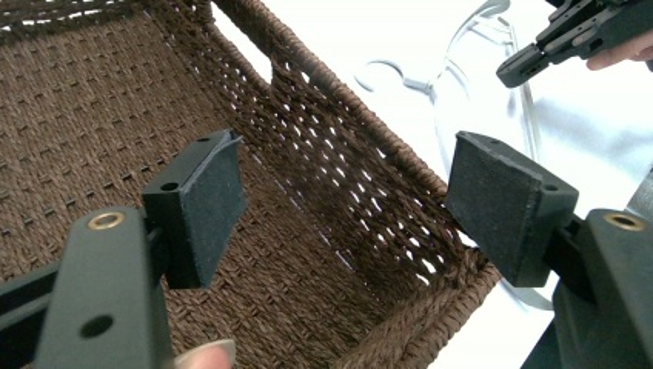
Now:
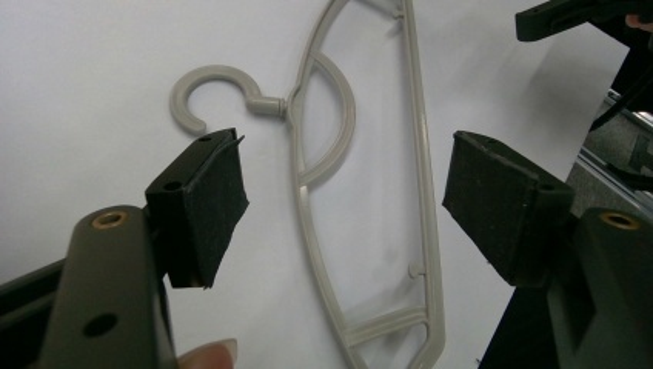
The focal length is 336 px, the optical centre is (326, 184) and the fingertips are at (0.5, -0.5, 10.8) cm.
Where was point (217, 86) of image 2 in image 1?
[385, 67]
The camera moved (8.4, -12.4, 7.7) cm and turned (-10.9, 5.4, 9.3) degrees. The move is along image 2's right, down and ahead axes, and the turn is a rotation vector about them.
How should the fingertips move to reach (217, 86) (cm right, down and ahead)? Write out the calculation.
In image 1: (385, 67)
Lens distortion: small
Corrected for the turn = (385, 67) rotated by (10.9, -5.4, -9.3) degrees = (330, -15)
Shift in x = 330 - 217 = 113 px
Pixels from centre = 330 - 326 = 4 px
Depth = (focal length * move right - pixels from centre * move ahead) / shift = (336 * 8.4 - 4 * 7.7) / 113 = (2822.4 - 30.8) / 113 = 2791.6 / 113 = 24.7 cm
Right of the camera = (x - centre x) * depth / focal length = (217 - 326) * 24.7 / 336 = -8.0 cm
Down from the camera = (y - centre y) * depth / focal length = (86 - 184) * 24.7 / 336 = -7.2 cm
Offset = (right, down, depth) - fingertips = (-8.0, -7.2, 24.7) - (0.5, -0.5, 10.8) = (-8.5, -6.7, 13.9) cm
Would the fingertips close on that exact spot? no
